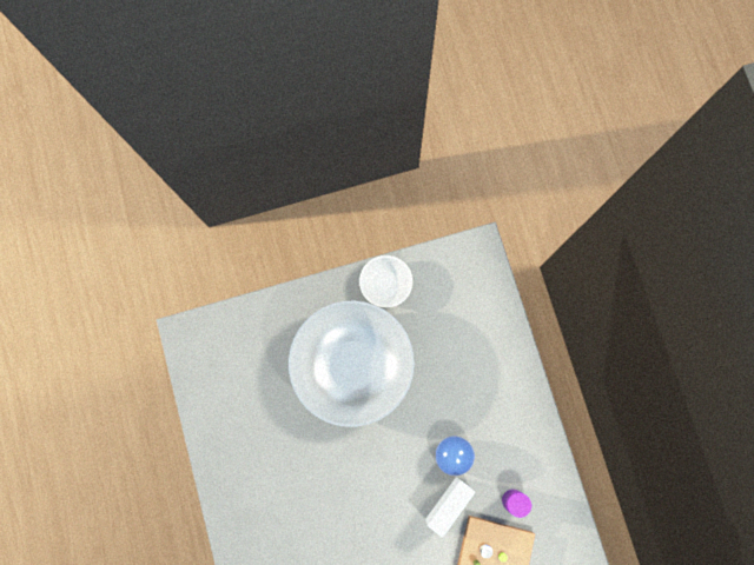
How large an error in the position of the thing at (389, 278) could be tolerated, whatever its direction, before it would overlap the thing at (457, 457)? 8.3 inches
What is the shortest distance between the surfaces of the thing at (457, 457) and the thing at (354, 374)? 3.4 inches
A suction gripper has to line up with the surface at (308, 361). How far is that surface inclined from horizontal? 44°
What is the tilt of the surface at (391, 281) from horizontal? 1°
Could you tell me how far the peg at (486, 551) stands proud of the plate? 0.4 inches
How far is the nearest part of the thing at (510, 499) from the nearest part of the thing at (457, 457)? 2.5 inches
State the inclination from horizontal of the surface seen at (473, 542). 0°
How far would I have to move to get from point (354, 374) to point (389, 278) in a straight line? 6.3 inches
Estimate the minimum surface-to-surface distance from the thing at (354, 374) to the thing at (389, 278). 0.5 inches
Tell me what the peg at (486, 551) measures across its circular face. 0.7 inches
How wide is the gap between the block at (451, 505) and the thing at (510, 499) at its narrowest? 1.9 inches
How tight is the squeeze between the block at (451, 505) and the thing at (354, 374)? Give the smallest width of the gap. 5.4 inches
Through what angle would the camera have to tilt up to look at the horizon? 80°
